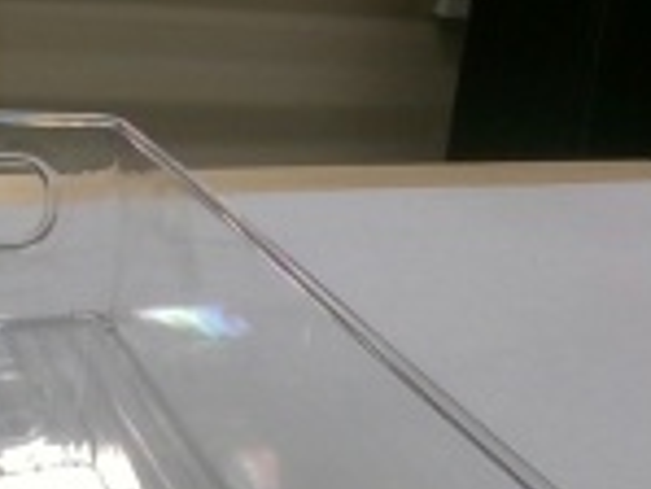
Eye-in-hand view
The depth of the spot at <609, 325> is 415 millimetres.
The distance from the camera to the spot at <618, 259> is 497 millimetres.
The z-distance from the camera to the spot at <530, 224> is 530 millimetres.
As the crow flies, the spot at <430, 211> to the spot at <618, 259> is 101 millimetres.
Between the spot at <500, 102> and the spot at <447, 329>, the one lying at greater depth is the spot at <500, 102>.
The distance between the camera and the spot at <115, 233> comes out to 327 millimetres.
